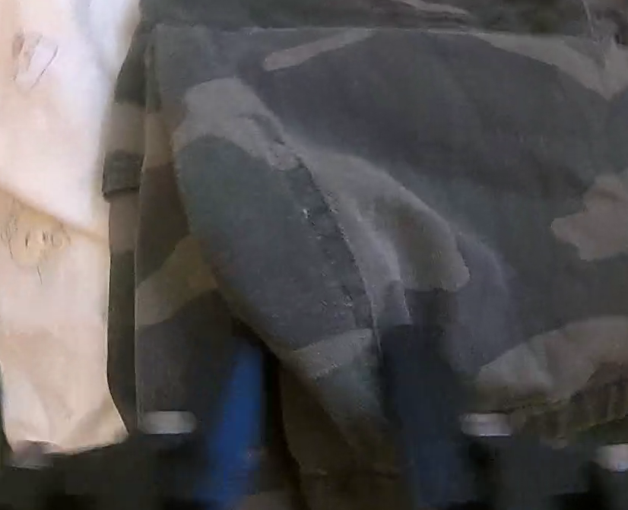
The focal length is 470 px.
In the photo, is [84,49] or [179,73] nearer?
[179,73]

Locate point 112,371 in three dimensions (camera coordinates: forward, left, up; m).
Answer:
(0.159, 0.074, -0.044)

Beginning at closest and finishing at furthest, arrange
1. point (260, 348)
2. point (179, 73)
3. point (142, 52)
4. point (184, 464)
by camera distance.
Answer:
point (184, 464)
point (260, 348)
point (179, 73)
point (142, 52)

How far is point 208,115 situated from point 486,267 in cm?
11.0

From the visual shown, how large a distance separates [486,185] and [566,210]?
3.8 cm

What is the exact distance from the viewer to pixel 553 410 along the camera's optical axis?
156 mm

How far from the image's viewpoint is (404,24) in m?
0.218

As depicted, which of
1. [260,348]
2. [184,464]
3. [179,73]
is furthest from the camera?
[179,73]

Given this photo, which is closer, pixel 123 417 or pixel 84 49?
pixel 123 417

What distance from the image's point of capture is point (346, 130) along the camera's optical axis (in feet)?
0.547

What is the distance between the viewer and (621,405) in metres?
0.159

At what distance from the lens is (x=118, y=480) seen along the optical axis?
0.212 feet

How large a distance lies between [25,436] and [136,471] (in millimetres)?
161

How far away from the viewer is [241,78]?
0.160 m

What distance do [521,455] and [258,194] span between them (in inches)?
3.39

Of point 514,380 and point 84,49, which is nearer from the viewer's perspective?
point 514,380

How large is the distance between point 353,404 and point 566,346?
0.358ft

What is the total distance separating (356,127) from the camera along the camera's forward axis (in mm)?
168

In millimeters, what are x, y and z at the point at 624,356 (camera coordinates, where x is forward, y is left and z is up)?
(156, -124, -43)

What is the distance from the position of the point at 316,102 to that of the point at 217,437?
0.128 metres

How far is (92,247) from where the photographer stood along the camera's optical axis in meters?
0.175

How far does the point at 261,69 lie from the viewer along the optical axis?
0.165 m

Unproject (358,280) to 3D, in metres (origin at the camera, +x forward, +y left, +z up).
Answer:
(0.113, -0.011, -0.006)
